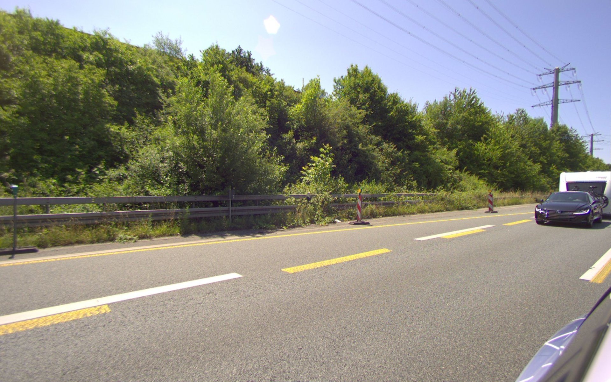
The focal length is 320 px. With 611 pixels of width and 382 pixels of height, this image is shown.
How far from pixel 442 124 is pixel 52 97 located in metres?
42.0

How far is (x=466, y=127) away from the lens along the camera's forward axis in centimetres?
4301

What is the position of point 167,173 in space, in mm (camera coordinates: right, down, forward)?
(-5284, -543, 12435)

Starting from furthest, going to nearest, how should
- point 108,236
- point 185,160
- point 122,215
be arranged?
point 185,160, point 122,215, point 108,236

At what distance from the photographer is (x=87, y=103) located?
1221 centimetres

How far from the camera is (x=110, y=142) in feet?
39.4

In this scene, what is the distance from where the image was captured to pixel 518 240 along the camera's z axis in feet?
29.4

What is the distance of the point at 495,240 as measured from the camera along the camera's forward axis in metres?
9.30

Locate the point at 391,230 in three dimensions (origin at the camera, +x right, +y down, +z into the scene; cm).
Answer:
(317, 146, 1112)

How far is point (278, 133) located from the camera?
20430 mm

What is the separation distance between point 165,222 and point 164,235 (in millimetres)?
516

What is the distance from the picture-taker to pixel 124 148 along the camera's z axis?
463 inches

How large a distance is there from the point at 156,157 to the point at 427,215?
13.5 m

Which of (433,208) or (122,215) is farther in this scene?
(433,208)

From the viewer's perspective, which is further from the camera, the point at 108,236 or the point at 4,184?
the point at 4,184

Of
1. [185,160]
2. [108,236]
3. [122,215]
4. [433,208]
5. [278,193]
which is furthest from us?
[433,208]

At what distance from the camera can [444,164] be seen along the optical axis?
90.9ft

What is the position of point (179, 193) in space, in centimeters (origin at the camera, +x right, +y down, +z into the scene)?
(-436, 22, 1127)

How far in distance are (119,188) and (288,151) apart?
375 inches

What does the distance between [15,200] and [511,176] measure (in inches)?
1812

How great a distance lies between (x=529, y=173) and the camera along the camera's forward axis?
45.1 metres

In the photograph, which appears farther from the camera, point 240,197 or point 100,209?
point 240,197

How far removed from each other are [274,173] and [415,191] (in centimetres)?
1486
